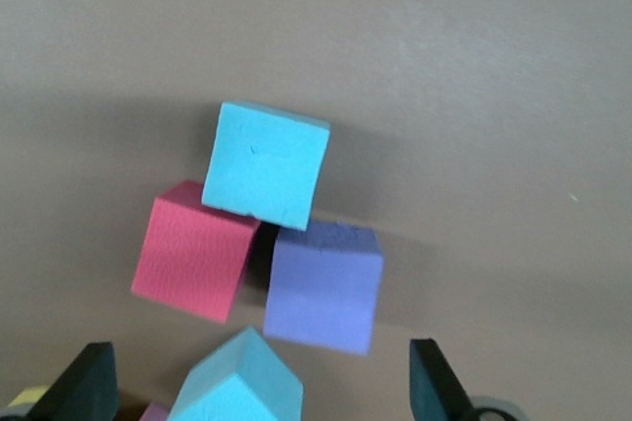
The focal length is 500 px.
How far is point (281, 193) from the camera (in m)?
0.276
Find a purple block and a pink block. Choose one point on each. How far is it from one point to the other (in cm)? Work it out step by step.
Purple block: pixel (326, 271), depth ≈ 28.4 cm
Pink block: pixel (197, 246), depth ≈ 28.4 cm
Gap in the image plane ≈ 7.5 cm
Depth gap = 28.4 - 28.4 = 0.0 cm
Straight-line distance = √(gap in the image plane² + depth gap²) = √(7.5² + 0.0²) = 7.5 cm
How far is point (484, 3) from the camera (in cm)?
30.5
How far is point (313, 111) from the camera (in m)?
0.325
